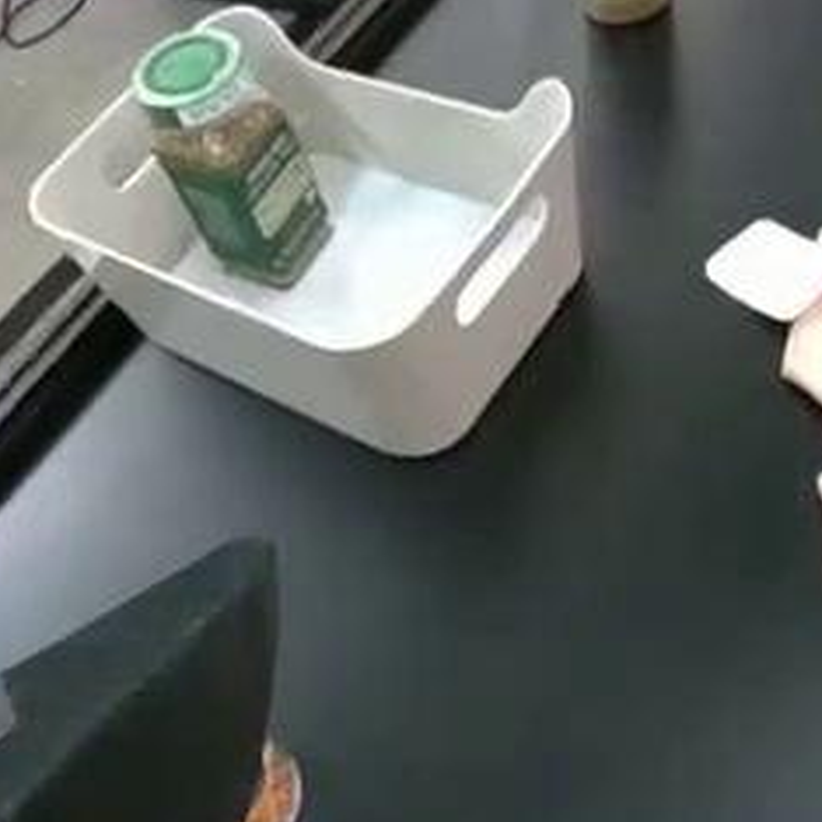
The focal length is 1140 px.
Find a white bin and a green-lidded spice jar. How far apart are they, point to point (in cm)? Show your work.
White bin: at (383, 344), depth ≈ 36.9 cm
Green-lidded spice jar: at (229, 152), depth ≈ 44.1 cm
Offset in the image plane ≈ 10.1 cm
Depth offset = 44.1 − 36.9 = 7.2 cm
Straight-line distance = √(offset in the image plane² + depth offset²) = √(10.1² + 7.2²) = 12.4 cm
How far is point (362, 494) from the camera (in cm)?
43.1
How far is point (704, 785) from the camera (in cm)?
33.9
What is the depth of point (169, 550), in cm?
43.8
